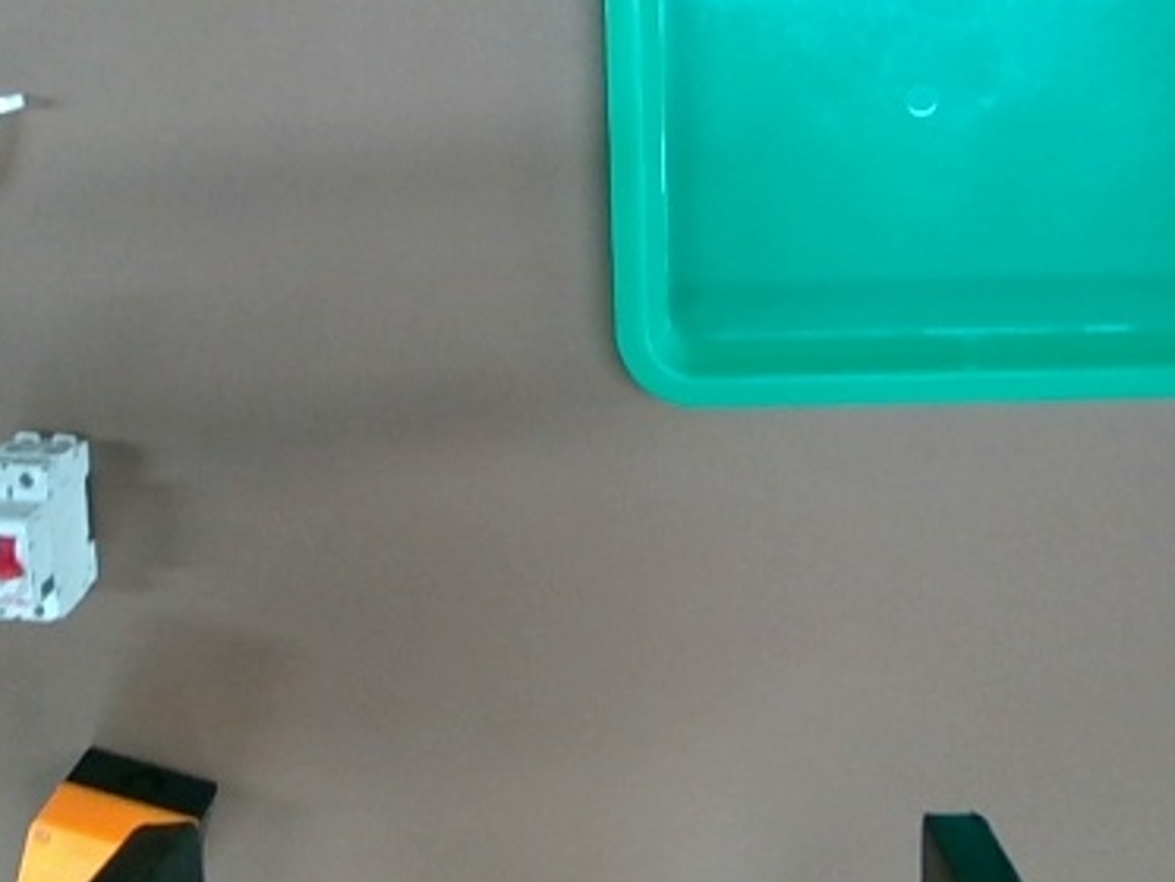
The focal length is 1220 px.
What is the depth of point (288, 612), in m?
0.609
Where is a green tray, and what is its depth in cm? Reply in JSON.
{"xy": [1009, 51], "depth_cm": 52.7}
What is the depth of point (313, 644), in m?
0.614
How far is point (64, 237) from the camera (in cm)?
55.3
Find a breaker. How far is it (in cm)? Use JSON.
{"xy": [17, 540], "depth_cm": 52.7}
